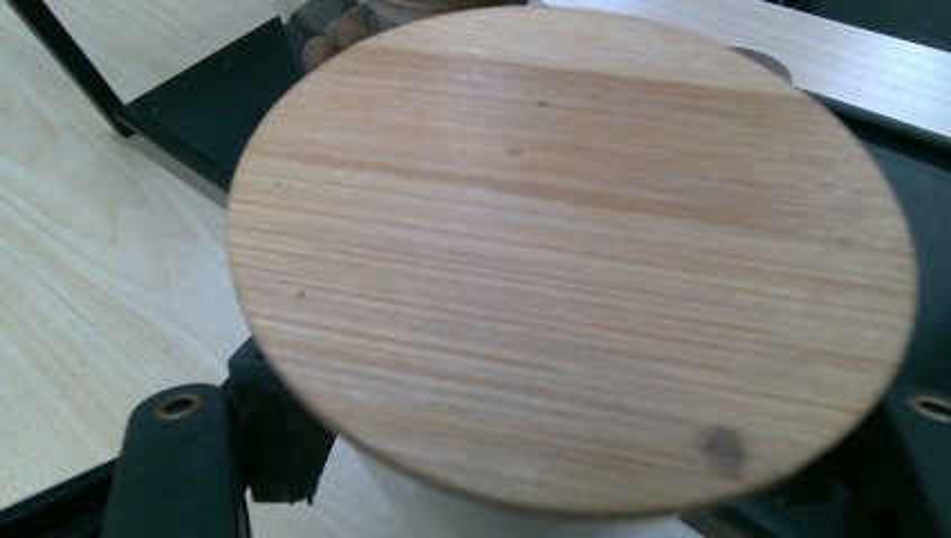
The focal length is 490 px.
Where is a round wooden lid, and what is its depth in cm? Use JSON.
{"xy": [573, 254], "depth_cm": 4.3}
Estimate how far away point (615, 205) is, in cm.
4.6
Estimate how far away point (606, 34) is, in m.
0.061
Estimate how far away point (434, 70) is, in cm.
5.6
